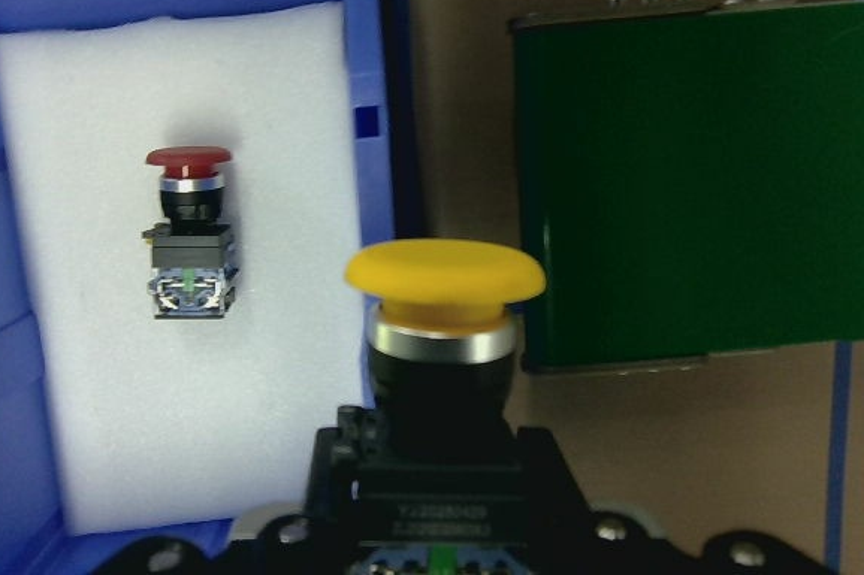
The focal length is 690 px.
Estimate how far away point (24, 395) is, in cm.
34.0
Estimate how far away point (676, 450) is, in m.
0.400
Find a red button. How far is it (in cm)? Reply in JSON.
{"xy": [187, 163], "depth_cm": 30.5}
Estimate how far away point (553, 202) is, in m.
0.307
